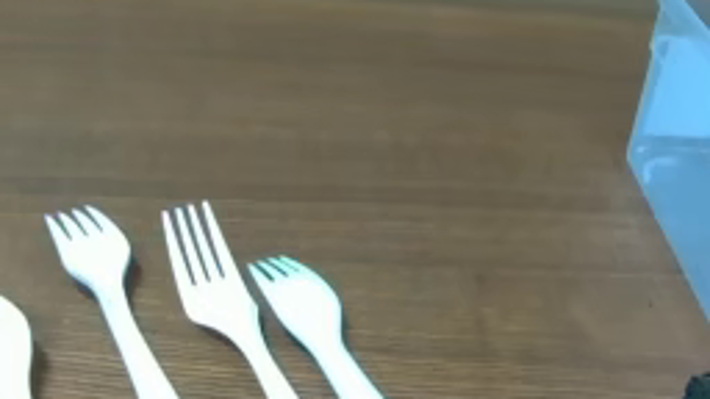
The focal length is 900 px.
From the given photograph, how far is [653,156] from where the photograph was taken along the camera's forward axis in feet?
1.463

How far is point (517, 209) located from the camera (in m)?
0.433

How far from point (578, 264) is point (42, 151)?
253 millimetres

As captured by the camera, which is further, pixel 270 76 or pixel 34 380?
pixel 270 76

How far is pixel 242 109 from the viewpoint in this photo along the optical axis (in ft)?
1.566

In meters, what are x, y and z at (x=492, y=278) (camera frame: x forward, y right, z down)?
(0.392, 0.056, 0.032)

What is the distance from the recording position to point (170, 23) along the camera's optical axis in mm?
553

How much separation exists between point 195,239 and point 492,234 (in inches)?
5.23

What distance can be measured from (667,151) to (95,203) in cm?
26.2

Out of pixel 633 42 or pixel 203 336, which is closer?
pixel 203 336

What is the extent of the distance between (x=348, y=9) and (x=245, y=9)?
0.069 m

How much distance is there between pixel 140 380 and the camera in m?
0.321

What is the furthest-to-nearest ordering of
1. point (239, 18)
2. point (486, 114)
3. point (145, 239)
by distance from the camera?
1. point (239, 18)
2. point (486, 114)
3. point (145, 239)

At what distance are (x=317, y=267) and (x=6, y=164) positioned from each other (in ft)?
0.519

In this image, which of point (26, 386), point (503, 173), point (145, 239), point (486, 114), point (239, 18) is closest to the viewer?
point (26, 386)

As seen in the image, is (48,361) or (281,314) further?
(281,314)

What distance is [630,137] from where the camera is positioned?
0.498 m

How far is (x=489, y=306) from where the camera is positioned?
0.377m

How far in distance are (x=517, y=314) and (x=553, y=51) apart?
0.250 meters

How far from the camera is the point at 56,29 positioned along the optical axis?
0.530 meters

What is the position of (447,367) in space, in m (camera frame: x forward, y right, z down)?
(0.347, 0.033, 0.061)

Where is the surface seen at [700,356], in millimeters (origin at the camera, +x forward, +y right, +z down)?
(369, 131, 59)

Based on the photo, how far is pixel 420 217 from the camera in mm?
420
